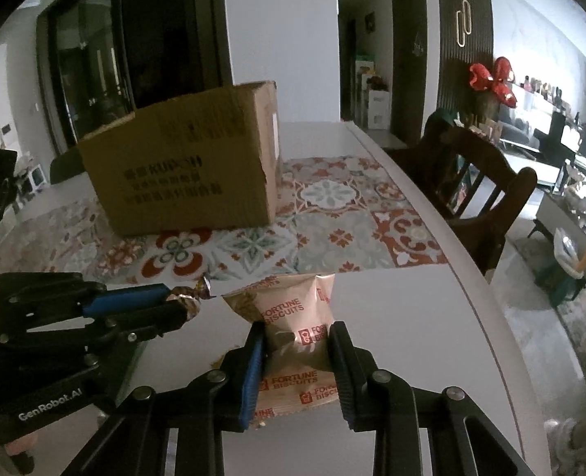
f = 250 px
Verify: the spot at pixel (511, 300) has smaller depth from the camera than the spot at pixel (150, 310). Write 1 for yes and 0 for no.
0

Judging from the image, how far is the spot at pixel (407, 355) from the spot at pixel (511, 300)? Give it in cm. Digits only.
135.8

Say how far the spot at pixel (346, 465) is from the spot at pixel (412, 330). Give it in cm. Digits only.
11.2

Q: distance between the spot at pixel (150, 310) and the spot at pixel (356, 225)? Give it in cm. Digits only.
22.4

How much distance separates the camera from the spot at pixel (412, 330)? Give it in cm. Digits only.
17.0

